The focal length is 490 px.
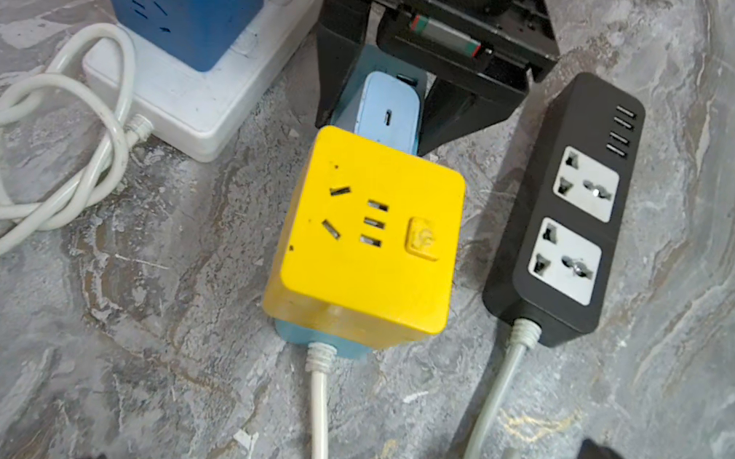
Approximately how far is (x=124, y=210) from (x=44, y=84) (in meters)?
0.07

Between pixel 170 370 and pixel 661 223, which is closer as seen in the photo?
pixel 170 370

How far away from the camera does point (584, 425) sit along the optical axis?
0.26 metres

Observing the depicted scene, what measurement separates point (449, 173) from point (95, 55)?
188mm

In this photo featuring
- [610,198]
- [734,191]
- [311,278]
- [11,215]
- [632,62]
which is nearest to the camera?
[311,278]

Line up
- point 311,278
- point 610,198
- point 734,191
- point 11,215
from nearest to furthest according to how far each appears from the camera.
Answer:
1. point 311,278
2. point 11,215
3. point 610,198
4. point 734,191

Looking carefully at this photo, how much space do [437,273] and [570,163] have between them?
0.15 metres

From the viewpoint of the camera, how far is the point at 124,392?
217mm

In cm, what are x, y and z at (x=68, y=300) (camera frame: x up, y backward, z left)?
(-3.1, -22.4, 14.0)

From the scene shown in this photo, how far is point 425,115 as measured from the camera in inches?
10.16

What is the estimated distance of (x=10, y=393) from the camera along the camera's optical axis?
0.21m

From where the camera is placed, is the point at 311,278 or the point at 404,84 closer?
the point at 311,278

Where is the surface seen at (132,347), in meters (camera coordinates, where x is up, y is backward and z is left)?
(-0.050, -0.224, 0.109)

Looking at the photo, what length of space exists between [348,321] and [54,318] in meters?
0.14

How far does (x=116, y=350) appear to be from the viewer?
0.728 feet

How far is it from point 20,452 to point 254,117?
184 millimetres

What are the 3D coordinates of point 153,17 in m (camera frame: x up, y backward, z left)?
(0.097, -0.226, 0.105)

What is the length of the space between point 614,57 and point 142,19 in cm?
32.7

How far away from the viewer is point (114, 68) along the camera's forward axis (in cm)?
23.7

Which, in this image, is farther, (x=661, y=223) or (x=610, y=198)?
(x=661, y=223)

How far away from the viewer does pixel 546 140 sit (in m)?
0.30

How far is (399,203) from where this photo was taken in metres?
0.18

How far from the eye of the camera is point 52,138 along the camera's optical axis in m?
0.25
